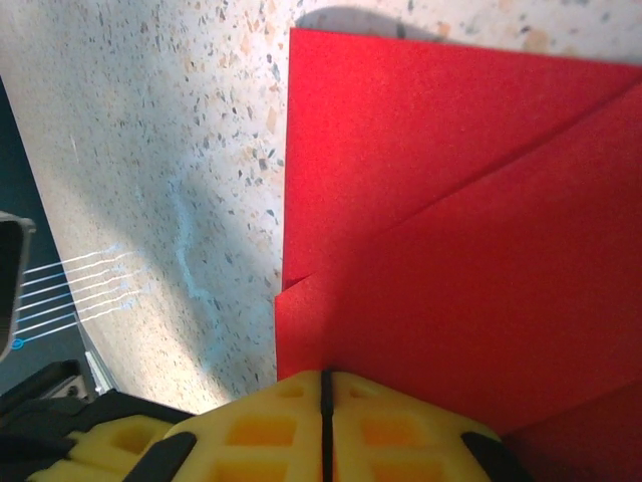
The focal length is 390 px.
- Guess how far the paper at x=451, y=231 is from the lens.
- 0.056 meters.
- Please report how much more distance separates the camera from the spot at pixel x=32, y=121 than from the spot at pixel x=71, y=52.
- I'd say 0.185 meters.
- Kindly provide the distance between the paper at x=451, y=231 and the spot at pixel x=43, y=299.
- 0.727 meters or so.
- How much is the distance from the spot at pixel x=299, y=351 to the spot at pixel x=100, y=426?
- It's about 0.063 meters.
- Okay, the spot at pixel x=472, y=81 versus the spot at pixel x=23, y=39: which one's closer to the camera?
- The spot at pixel x=472, y=81 is closer.
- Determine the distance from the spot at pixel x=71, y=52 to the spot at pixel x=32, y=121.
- About 0.245 meters apart.
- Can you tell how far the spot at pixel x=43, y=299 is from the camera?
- It's roughly 0.613 meters from the lens.
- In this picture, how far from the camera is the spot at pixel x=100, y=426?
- About 0.109 meters from the camera.
